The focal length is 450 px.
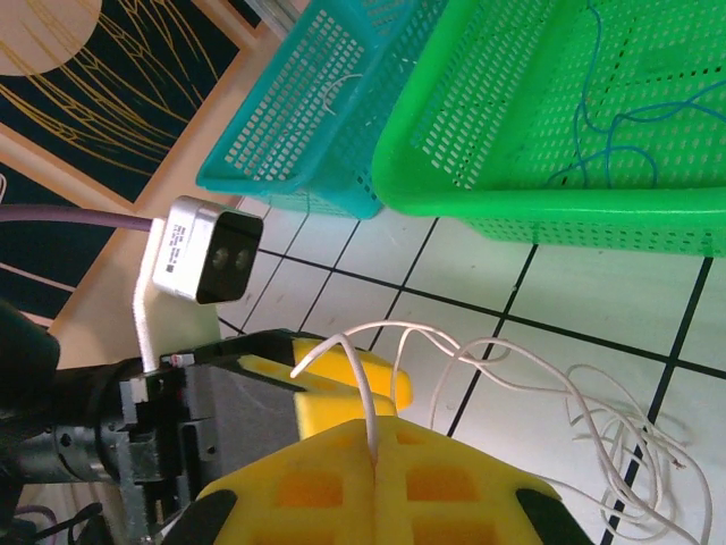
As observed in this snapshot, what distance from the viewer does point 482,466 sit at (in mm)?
69

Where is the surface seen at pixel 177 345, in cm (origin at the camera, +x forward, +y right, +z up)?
(19.8, -8.2, -3.0)

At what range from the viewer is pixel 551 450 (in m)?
0.24

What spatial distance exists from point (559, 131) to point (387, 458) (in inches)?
13.42

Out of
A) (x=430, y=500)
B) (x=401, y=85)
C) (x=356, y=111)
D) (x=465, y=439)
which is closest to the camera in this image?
(x=430, y=500)

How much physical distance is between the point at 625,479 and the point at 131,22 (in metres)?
0.77

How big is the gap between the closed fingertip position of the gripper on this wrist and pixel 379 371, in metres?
0.12

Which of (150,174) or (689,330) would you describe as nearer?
(689,330)

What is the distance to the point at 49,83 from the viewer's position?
588mm

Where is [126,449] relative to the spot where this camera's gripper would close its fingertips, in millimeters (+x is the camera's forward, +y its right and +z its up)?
(68, -88, -28)

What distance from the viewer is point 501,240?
12.71 inches

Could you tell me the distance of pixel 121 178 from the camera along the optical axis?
0.66 meters

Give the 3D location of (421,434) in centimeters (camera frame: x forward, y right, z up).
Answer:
(8.0, 1.1, -2.8)

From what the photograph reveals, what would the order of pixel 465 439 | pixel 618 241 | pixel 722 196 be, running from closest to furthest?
1. pixel 722 196
2. pixel 618 241
3. pixel 465 439

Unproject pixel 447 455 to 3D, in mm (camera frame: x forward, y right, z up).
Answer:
(73, 14, -29)

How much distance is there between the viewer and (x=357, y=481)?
0.216ft

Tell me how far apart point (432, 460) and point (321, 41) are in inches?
25.25

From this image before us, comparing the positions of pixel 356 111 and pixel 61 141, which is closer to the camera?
pixel 356 111

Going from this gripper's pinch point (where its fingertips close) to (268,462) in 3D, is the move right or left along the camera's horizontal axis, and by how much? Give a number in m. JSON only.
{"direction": "left", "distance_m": 0.017}

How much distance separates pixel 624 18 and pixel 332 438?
42.5cm

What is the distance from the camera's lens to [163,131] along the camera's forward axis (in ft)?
2.25

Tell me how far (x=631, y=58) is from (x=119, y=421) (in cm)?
40.5

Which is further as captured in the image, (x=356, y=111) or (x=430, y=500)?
(x=356, y=111)

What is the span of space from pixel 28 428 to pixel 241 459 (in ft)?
0.36

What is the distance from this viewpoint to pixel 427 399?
31.0 cm

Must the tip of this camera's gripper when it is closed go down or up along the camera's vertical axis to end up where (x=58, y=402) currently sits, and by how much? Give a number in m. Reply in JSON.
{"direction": "down", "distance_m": 0.022}

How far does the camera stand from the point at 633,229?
222mm
